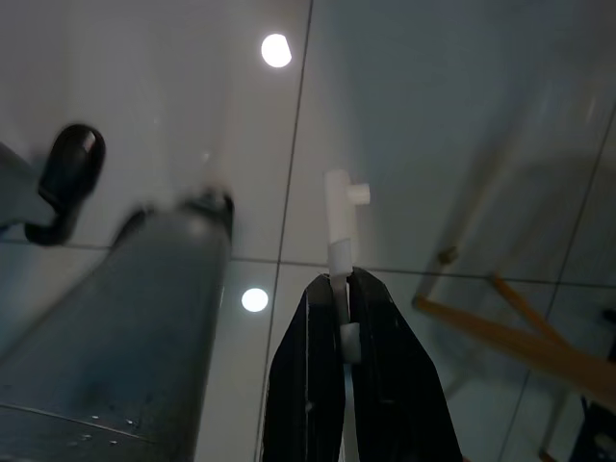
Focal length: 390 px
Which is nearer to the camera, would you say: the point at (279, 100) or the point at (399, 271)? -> the point at (279, 100)
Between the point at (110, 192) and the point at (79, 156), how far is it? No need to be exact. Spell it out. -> seven centimetres
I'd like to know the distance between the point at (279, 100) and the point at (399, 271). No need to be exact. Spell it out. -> thirty-eight centimetres
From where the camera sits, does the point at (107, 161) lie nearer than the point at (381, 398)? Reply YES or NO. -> NO
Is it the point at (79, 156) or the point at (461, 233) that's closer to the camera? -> the point at (79, 156)
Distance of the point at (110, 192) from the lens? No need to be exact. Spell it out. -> sixty-three centimetres
